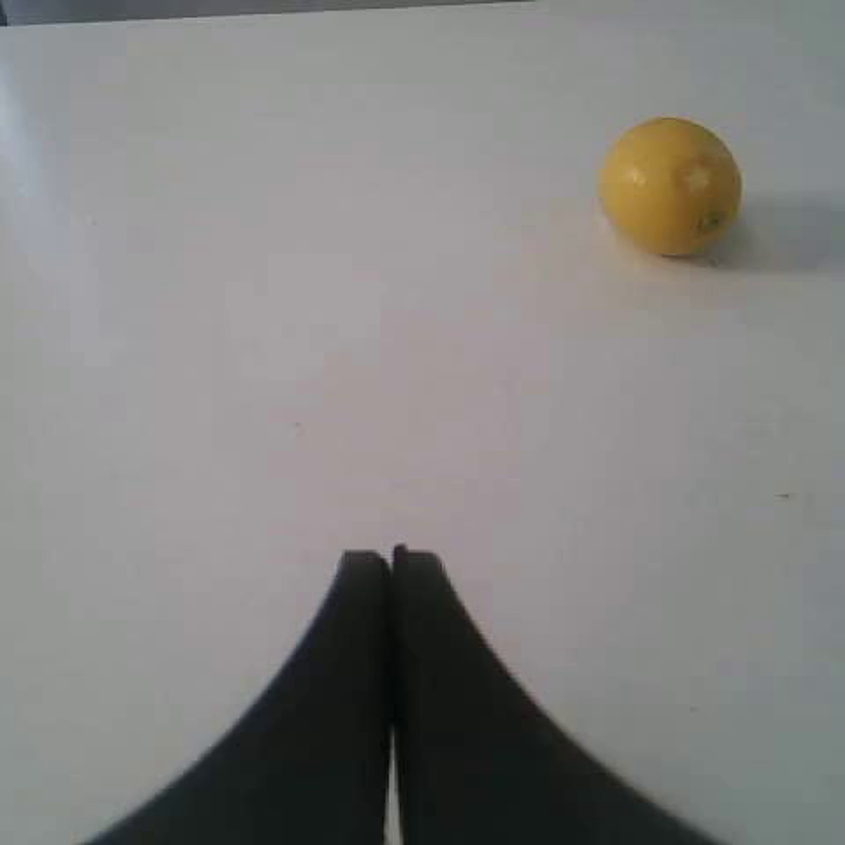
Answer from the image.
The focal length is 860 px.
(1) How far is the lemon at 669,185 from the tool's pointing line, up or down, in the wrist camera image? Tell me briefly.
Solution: About 2.0 centimetres up.
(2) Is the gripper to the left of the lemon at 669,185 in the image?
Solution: yes
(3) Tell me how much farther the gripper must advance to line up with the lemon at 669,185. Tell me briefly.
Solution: Around 27.9 centimetres to go.
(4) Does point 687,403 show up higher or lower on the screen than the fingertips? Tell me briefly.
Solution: In the picture, point 687,403 appears higher than the fingertips.
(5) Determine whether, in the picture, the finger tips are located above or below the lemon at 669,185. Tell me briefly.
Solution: In the picture, the finger tips are below the lemon at 669,185.
